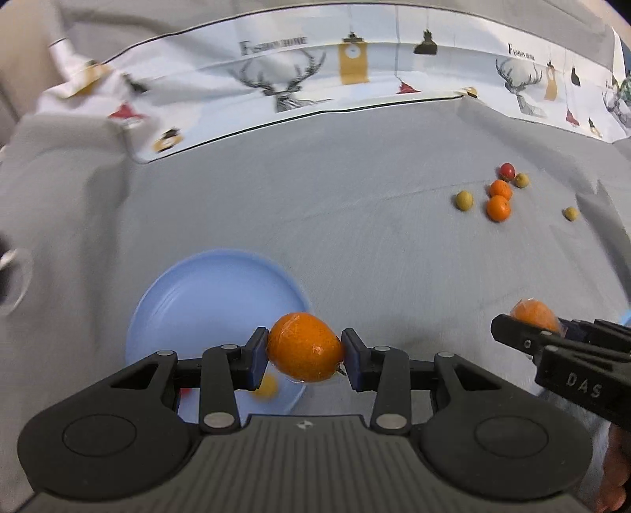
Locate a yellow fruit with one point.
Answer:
(266, 388)

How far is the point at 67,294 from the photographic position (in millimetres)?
234

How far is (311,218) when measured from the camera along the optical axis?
0.38 m

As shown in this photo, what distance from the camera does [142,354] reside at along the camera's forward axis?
267mm

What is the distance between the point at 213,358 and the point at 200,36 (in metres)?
0.57

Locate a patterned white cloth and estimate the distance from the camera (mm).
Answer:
[300, 90], 524 mm

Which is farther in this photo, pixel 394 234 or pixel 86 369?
pixel 394 234

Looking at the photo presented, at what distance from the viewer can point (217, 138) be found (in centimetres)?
46.4

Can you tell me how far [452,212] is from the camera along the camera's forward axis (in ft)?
1.24

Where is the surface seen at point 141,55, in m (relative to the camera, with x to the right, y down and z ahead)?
(-0.310, -0.388, 0.378)

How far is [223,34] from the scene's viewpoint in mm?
403

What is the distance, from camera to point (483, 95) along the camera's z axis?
0.51 metres

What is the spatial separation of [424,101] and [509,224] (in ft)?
0.97

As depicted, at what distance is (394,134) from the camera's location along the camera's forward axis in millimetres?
452

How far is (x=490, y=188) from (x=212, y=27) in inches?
22.05

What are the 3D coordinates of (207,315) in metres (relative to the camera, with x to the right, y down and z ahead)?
(-0.109, 0.056, 0.302)

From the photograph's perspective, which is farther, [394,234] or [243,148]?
[243,148]

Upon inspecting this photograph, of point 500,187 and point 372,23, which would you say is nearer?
point 500,187

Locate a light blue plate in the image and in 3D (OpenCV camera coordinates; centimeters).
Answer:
(204,292), at (-11.5, 3.2, 31.3)

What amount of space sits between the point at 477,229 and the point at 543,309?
231 mm
